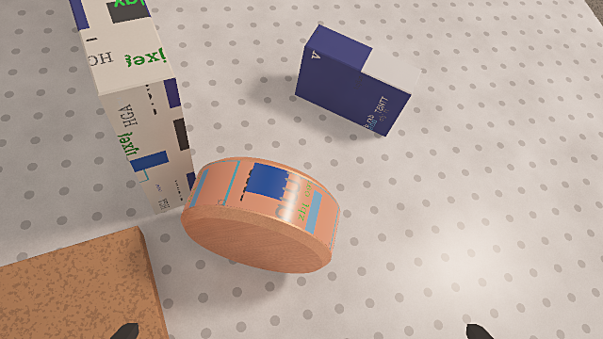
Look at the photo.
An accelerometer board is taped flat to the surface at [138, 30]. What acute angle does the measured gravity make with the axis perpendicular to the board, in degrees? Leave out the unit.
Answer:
0
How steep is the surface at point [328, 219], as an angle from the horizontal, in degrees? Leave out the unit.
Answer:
54
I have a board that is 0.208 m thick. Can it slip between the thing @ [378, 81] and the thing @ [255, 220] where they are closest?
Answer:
no
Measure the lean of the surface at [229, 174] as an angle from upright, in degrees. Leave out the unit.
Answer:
62
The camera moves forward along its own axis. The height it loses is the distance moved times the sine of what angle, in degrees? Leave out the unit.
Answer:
61
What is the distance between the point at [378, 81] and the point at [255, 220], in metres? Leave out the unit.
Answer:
0.143
